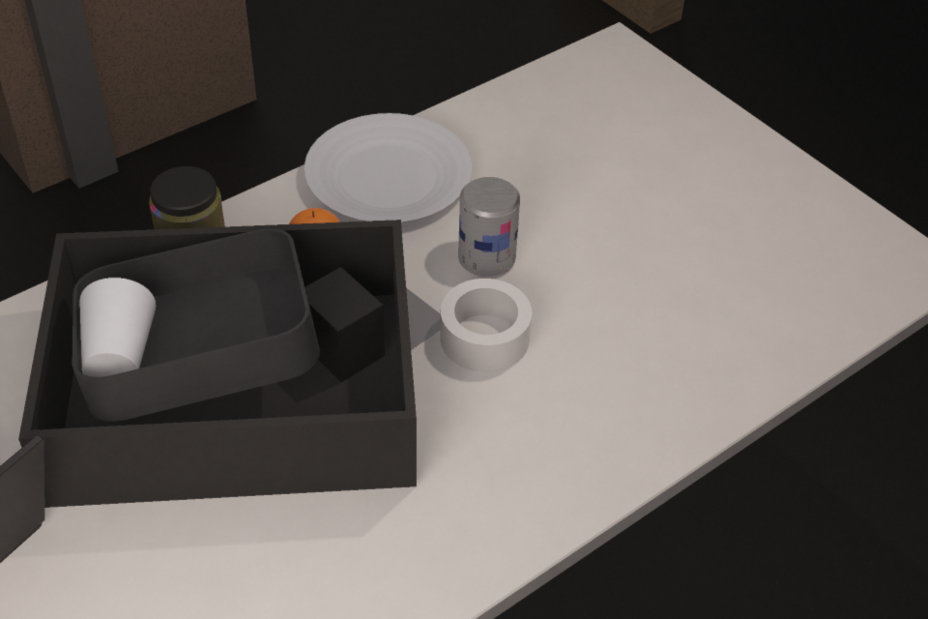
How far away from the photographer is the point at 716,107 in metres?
1.902

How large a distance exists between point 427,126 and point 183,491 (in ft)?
2.200

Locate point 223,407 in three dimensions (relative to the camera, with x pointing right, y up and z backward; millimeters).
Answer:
(-275, -112, -1493)

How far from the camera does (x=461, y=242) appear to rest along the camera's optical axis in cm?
163.2

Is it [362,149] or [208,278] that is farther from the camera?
[362,149]

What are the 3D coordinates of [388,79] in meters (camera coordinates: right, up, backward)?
(-0.191, 0.578, -3.287)

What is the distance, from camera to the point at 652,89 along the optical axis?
6.328 ft

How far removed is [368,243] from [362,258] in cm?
2.6

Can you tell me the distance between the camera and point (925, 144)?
10.376 feet

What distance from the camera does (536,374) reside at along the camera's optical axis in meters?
1.543

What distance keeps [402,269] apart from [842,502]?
1288mm

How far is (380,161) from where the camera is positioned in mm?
1796

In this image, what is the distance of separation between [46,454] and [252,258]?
1.093 feet

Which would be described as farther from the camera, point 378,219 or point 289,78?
point 289,78

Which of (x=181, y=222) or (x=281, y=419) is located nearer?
(x=281, y=419)

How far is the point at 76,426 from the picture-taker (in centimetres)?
147.0

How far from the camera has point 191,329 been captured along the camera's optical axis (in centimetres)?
146.1

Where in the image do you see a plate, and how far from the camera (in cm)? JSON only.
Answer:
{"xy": [388, 167], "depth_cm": 178.7}
